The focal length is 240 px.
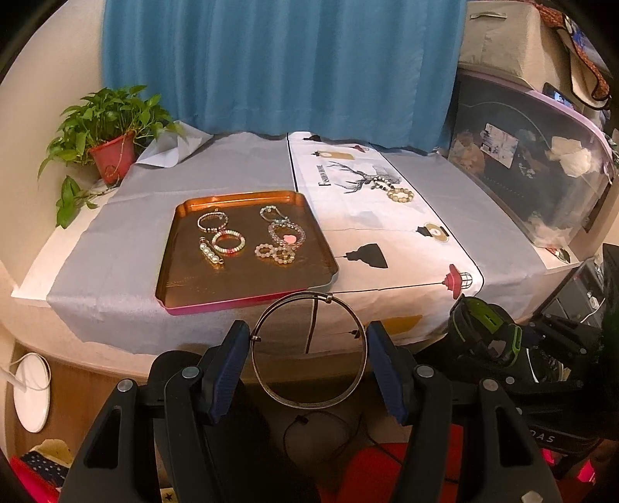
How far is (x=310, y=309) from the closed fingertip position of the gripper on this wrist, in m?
0.177

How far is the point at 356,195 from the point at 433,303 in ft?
0.919

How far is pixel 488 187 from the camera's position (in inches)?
24.70

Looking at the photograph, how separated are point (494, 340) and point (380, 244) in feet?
0.914

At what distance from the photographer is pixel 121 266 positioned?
0.998 ft

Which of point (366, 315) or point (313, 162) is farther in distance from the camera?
point (313, 162)

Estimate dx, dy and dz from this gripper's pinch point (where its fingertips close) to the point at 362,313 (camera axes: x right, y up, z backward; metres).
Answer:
(0.078, -0.037, -0.197)

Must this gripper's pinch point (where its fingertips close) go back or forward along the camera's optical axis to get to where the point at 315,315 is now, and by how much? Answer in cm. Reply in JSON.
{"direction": "forward", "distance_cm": 18.4}

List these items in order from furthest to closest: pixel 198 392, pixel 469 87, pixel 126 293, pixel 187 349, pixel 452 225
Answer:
1. pixel 469 87
2. pixel 452 225
3. pixel 187 349
4. pixel 126 293
5. pixel 198 392

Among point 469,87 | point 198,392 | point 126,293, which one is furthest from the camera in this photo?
point 469,87

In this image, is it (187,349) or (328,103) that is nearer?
(187,349)

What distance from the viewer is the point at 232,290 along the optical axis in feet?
0.981

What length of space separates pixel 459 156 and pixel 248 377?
1.080 m

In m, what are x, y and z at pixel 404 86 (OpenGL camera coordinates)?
(0.314, 0.573, -0.570)

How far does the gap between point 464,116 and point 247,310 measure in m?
0.995

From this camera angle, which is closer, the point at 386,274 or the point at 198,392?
the point at 198,392

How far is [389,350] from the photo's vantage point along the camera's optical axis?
0.284ft

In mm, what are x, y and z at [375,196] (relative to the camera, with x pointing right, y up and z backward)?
(150, 149, -506)

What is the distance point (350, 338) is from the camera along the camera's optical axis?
379 mm

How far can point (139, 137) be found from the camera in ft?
1.554

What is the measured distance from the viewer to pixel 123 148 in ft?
1.443

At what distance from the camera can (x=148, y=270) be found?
30.6cm

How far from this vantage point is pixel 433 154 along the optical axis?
2.767 feet

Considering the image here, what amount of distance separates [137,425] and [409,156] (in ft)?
3.129

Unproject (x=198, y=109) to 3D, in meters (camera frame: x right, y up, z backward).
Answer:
(-0.361, 0.504, -0.605)

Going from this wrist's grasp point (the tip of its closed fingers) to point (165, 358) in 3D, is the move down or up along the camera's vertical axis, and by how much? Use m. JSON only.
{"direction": "down", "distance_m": 0.087}

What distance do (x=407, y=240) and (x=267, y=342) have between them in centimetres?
29.5
